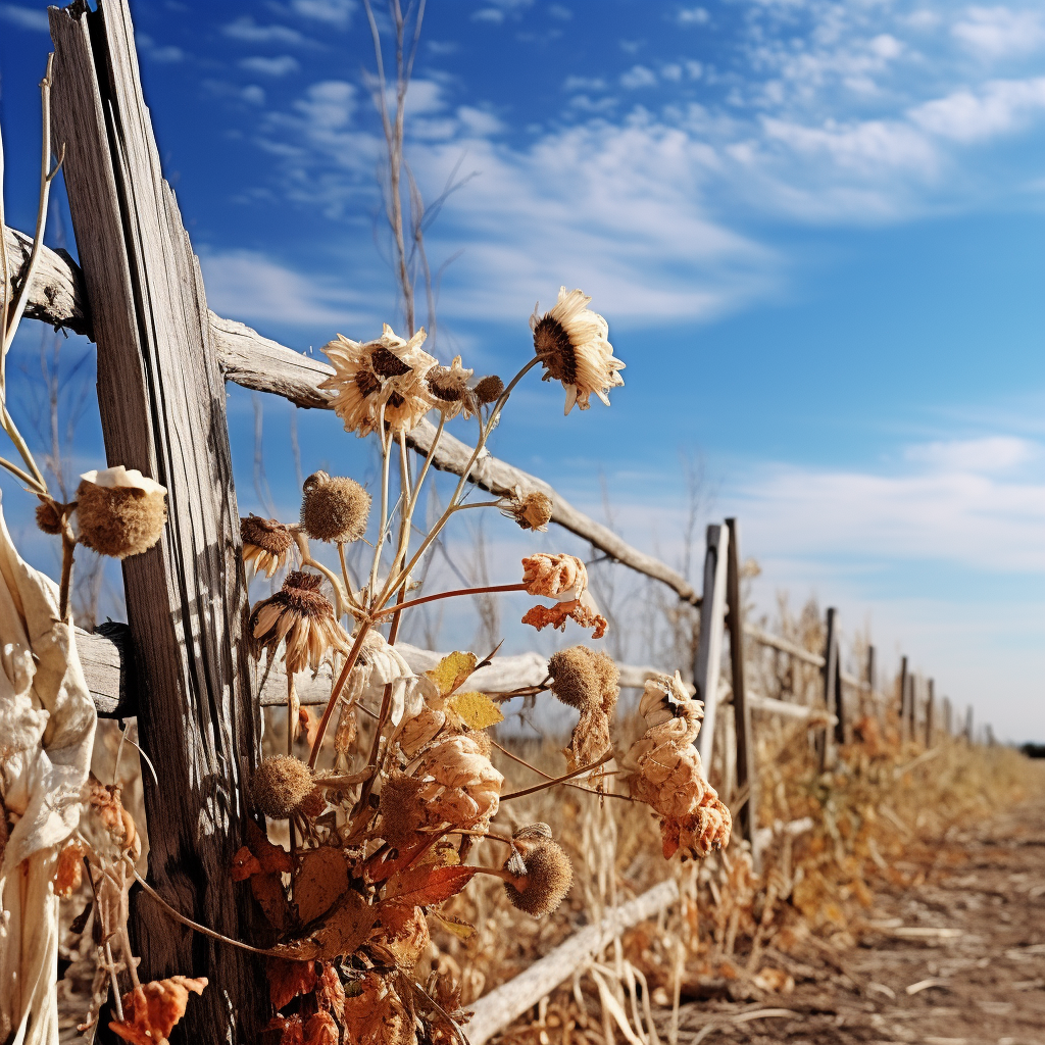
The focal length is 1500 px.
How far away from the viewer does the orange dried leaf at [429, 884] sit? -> 796mm
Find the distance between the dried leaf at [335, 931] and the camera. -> 793mm
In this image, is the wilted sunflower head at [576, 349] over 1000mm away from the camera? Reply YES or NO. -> NO
